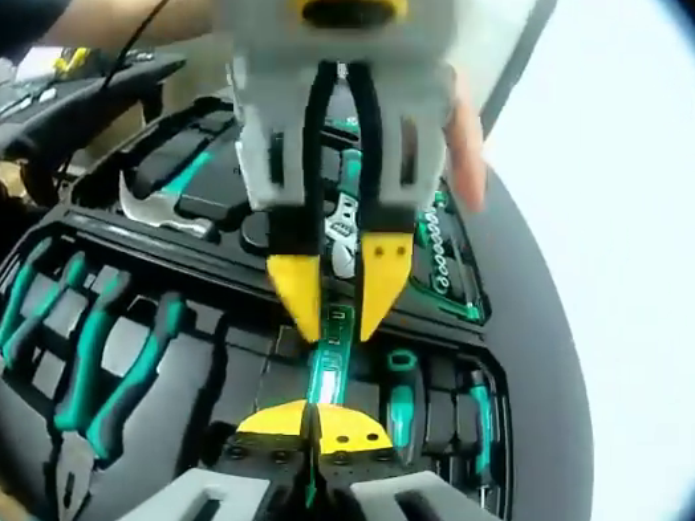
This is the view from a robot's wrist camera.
The camera depth at the spot at pixel (251, 66) is 0.082 m.
Looking at the open black moulded toolbox seen at (226, 369) and the spot at pixel (366, 452), the camera sits closer to the spot at pixel (366, 452).
From where the picture was taken, the spot at pixel (288, 223) is about 0.107 m away.
